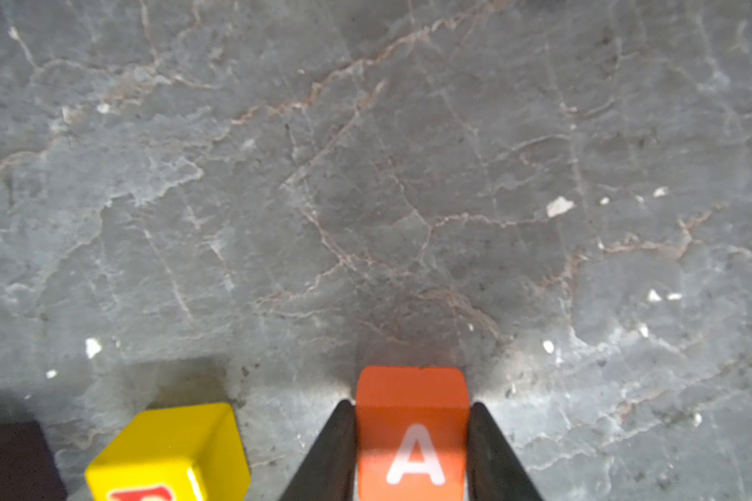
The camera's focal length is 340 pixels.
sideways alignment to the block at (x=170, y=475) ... left 63 mm
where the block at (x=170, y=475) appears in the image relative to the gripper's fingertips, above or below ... below
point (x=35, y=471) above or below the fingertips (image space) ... below
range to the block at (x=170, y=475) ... 85 mm
